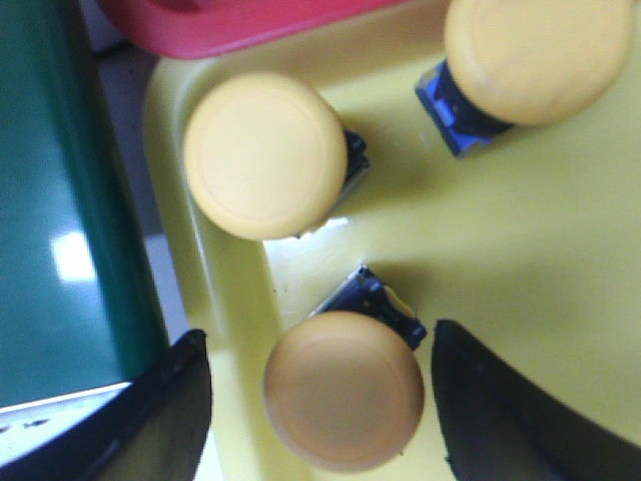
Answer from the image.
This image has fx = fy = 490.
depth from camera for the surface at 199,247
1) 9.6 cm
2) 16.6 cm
2
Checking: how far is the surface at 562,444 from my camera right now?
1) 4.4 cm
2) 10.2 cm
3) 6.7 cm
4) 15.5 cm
3
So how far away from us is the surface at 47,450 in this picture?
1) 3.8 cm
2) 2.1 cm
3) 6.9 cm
3
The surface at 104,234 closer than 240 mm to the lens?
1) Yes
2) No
1
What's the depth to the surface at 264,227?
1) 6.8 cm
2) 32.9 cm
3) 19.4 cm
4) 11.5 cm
4
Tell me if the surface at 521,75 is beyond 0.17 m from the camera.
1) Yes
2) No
2
